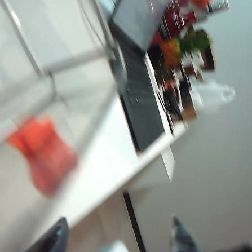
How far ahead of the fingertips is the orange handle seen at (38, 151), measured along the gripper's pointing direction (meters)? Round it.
0.09 meters.
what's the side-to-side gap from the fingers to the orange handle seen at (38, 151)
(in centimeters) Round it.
Left 7 centimeters.
